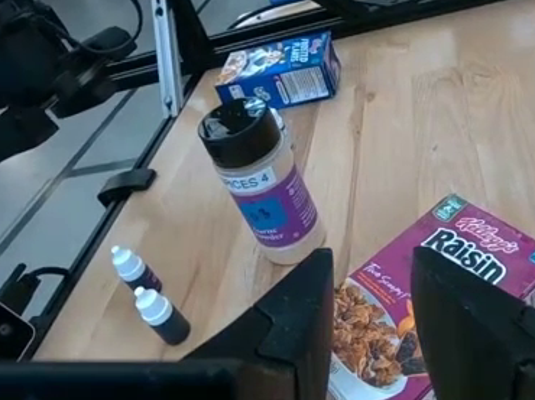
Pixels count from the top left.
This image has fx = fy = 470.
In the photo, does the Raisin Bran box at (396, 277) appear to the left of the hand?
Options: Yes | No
No
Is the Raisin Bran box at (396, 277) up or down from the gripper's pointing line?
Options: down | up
down
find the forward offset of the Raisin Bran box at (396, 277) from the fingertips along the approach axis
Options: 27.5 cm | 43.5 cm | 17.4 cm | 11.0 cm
11.0 cm
